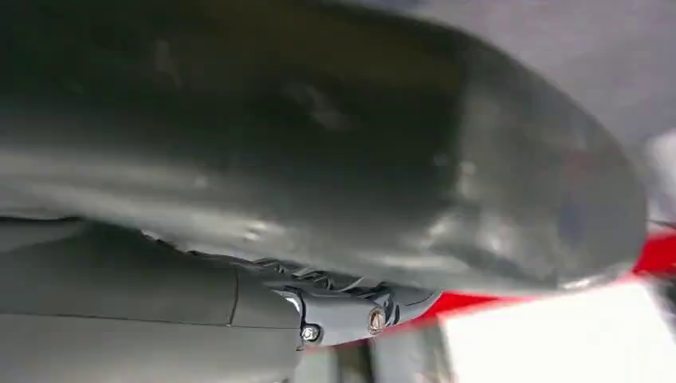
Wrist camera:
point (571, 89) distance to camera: 1.32 m
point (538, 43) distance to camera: 1.11 m
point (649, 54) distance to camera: 1.21 m
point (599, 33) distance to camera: 1.11 m
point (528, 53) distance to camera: 1.14 m
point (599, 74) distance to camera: 1.27 m
